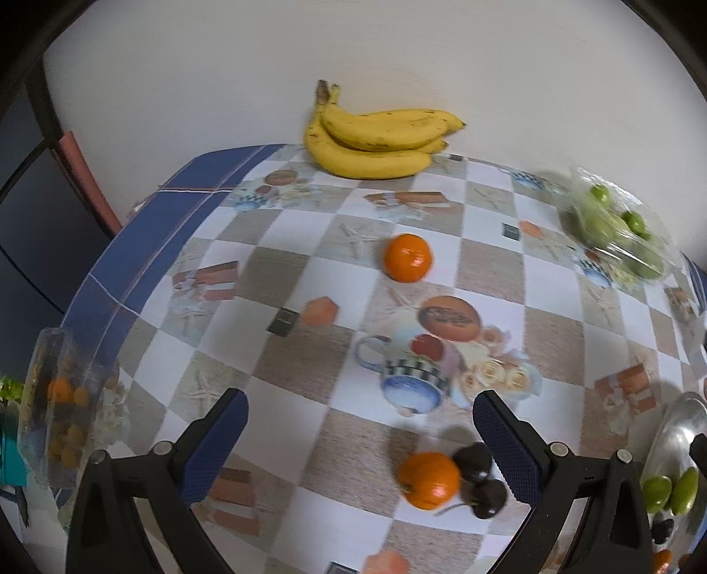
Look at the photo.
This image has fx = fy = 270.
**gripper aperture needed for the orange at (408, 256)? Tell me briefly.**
3.7 centimeters or so.

